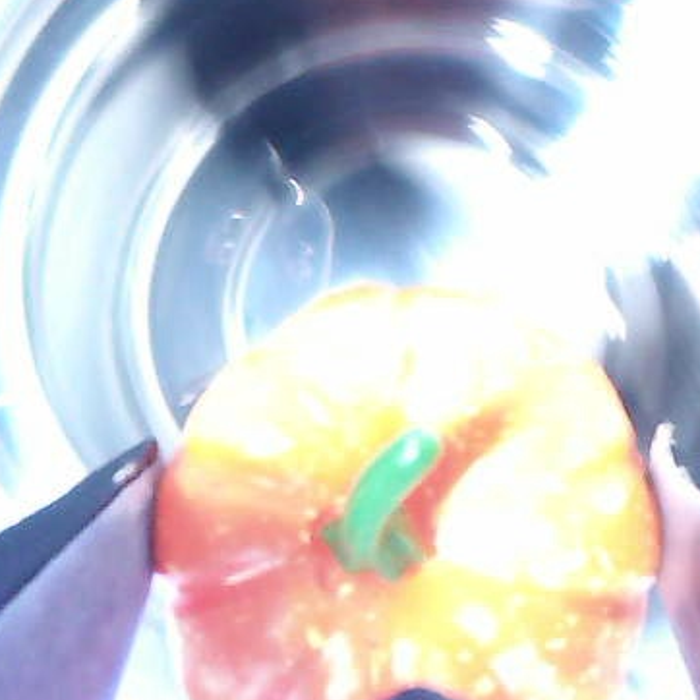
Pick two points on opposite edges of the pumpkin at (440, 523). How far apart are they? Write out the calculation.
Physical span ≈ 6.9 cm
Opposite edges: (155, 523), (658, 523)
Apparent span = 658 - 155 = 503 px
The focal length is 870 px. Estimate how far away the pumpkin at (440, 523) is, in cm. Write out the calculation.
Distance from the camera = focal length × physical span / apparent span = 870 × 6.9 / 503 = 11.9 cm
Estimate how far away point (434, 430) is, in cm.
11.9
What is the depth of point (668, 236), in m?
0.315
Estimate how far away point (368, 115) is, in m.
0.314
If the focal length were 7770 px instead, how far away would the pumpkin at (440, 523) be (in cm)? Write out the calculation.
Distance from the camera = focal length × physical span / apparent span = 7770 × 6.9 / 503 = 106.6 cm
